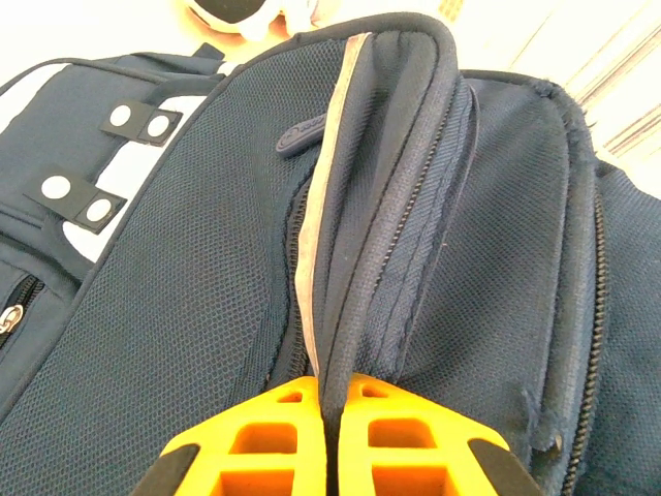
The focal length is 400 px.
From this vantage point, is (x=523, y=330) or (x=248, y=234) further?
(x=248, y=234)

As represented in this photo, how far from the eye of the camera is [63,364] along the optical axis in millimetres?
120

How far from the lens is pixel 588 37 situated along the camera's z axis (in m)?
0.479

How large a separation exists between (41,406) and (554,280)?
144 mm

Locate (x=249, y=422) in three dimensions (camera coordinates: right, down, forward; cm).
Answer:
(-1.4, 3.1, 7.1)

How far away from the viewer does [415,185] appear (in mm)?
85

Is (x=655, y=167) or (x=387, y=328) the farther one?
(x=655, y=167)

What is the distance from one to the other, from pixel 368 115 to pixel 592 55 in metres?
0.538

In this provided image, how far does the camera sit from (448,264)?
11.2 cm

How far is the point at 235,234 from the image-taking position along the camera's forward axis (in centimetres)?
12.4

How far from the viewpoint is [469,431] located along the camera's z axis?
0.065 meters

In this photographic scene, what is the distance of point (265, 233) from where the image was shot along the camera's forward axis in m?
0.120

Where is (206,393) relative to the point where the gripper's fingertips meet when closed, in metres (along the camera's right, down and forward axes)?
(-0.034, 0.006, 0.015)

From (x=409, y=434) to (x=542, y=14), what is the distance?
1.938 ft

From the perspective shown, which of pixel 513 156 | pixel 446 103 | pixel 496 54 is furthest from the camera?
pixel 496 54

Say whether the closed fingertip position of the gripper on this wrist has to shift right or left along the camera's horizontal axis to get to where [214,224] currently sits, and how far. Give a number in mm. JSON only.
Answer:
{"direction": "left", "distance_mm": 36}

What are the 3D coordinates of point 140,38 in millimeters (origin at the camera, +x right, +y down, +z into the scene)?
(-185, -207, 399)

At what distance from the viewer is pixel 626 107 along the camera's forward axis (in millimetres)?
496

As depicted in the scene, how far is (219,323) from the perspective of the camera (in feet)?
0.376

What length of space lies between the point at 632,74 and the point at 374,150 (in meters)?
0.546

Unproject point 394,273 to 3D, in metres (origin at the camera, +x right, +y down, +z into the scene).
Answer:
(0.015, 0.006, 0.087)

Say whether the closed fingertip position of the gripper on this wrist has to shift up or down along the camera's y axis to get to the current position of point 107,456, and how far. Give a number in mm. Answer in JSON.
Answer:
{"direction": "down", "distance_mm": 23}

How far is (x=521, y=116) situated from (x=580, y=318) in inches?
2.53

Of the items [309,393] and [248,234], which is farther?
[248,234]

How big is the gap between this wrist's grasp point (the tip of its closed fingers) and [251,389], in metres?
0.024

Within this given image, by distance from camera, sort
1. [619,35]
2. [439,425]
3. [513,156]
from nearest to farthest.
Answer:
[439,425] → [513,156] → [619,35]
